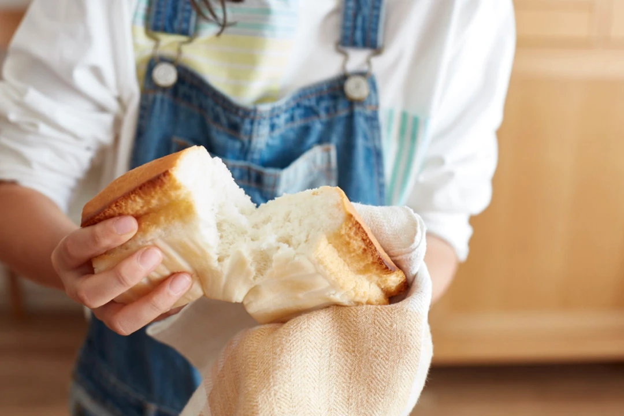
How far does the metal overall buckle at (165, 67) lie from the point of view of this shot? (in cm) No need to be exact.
66 centimetres.
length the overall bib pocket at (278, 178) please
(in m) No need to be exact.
0.13 metres.
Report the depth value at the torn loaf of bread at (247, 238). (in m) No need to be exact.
0.53 metres.
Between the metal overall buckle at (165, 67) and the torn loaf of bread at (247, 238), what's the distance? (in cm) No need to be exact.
20 centimetres.
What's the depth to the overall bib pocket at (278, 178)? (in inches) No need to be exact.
26 inches.
